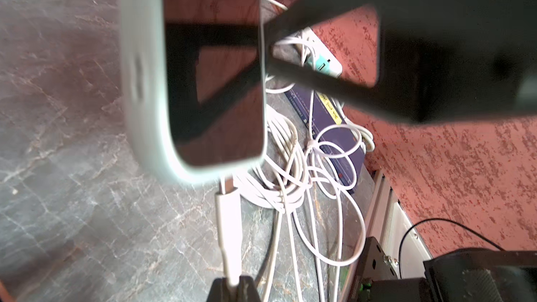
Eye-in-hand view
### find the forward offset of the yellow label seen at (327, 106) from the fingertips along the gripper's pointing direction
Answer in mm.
348 mm

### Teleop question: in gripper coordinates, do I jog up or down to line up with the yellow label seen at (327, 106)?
down

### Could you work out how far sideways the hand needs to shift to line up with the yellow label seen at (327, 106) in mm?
right by 166 mm

